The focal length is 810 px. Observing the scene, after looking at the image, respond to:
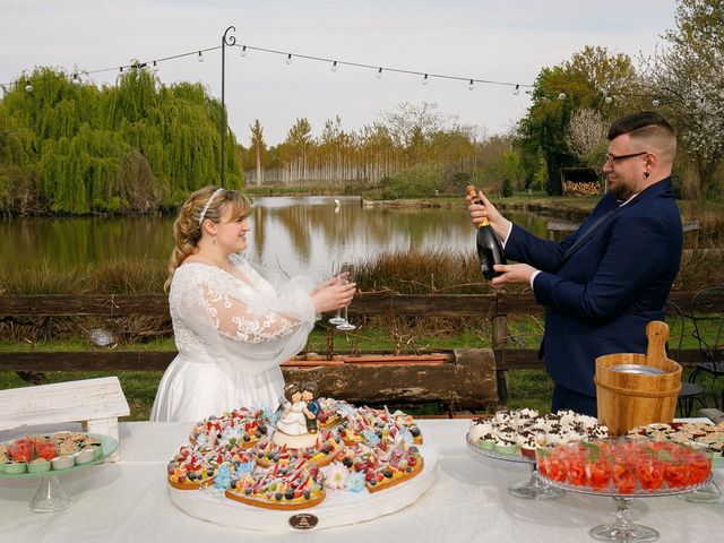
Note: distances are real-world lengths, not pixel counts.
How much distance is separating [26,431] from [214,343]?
91 cm

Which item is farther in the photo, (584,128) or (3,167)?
(584,128)

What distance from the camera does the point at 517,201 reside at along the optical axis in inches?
1893

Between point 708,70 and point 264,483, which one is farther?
point 708,70

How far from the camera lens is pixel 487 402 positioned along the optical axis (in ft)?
20.5

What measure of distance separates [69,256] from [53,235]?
5.05m

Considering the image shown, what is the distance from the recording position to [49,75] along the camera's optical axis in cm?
2852

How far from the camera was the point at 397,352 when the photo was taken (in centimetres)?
669

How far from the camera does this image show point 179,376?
377cm

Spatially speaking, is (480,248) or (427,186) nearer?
(480,248)

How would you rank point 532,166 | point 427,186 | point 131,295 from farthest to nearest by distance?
point 532,166
point 427,186
point 131,295

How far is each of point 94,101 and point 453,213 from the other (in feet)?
55.6

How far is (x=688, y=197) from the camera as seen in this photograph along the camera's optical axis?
27609 millimetres

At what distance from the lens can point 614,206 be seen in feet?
11.7

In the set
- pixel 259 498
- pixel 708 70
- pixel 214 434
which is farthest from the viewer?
pixel 708 70

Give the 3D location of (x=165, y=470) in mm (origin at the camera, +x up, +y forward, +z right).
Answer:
(-662, 2699, -654)

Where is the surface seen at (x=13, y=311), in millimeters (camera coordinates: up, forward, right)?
(-372, 7500, -3232)

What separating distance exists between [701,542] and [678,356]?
5.22 m

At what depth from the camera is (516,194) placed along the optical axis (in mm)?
58906

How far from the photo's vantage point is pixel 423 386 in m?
6.15

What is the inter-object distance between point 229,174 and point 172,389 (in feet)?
88.8

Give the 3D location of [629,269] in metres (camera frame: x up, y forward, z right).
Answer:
(0.01, 3.24, 1.07)

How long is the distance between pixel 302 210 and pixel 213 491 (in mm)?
39984
